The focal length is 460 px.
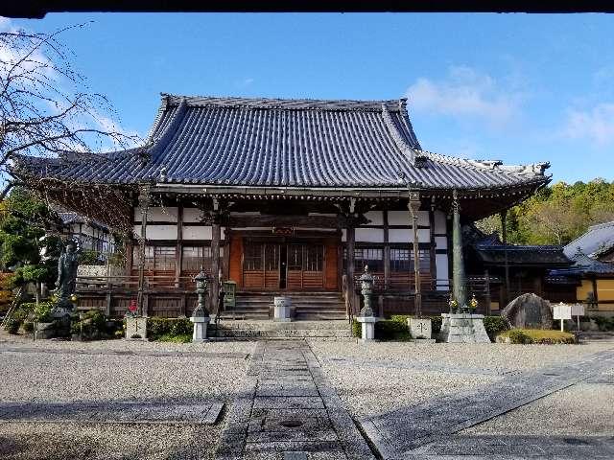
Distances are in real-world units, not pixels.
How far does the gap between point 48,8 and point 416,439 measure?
4.54 m

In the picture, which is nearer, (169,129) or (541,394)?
(541,394)

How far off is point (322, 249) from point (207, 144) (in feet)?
24.8

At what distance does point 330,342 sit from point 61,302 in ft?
27.9

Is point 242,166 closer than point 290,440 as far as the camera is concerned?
No

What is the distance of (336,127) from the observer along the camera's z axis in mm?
23984

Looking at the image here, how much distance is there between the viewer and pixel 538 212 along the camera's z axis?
51500mm

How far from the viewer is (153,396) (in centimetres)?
646

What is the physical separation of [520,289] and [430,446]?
1829 cm

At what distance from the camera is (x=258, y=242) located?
18453mm

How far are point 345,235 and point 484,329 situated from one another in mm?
6173

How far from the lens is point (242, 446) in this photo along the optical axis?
4188 mm

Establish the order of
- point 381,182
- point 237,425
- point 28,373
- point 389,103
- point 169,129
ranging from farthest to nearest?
1. point 389,103
2. point 169,129
3. point 381,182
4. point 28,373
5. point 237,425

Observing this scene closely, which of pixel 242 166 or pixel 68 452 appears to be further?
pixel 242 166

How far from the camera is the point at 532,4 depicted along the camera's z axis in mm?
2400

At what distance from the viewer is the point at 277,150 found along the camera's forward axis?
21062 millimetres

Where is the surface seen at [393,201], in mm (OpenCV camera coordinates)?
(3217, -1049, 17172)

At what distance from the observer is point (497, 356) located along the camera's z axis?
36.2 feet

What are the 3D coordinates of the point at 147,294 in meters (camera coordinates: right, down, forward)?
(-5.46, 2.21, 15.84)

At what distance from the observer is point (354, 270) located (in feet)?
56.0

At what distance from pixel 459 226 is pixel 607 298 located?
14294 millimetres

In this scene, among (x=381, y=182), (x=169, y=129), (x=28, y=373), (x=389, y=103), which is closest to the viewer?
(x=28, y=373)

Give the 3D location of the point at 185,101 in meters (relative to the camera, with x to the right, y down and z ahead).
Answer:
(-6.42, -6.83, 24.53)
